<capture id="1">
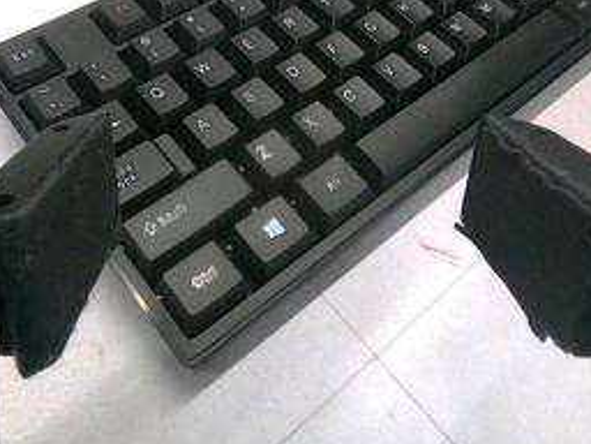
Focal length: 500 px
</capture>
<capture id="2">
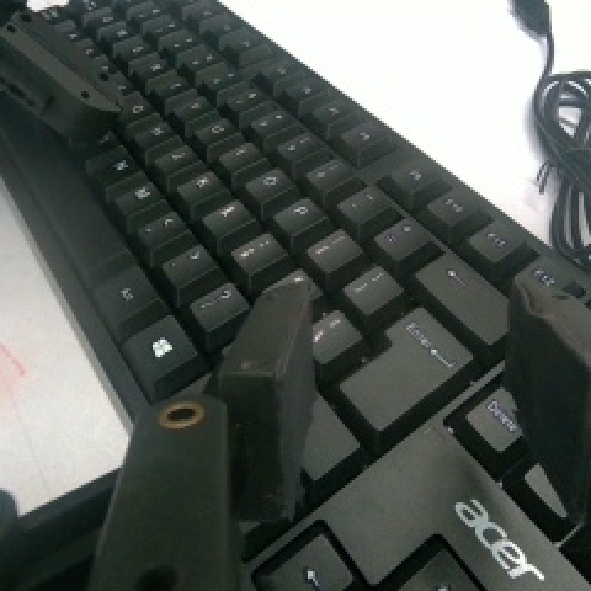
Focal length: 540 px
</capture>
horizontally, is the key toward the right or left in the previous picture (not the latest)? left
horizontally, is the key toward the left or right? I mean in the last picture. right
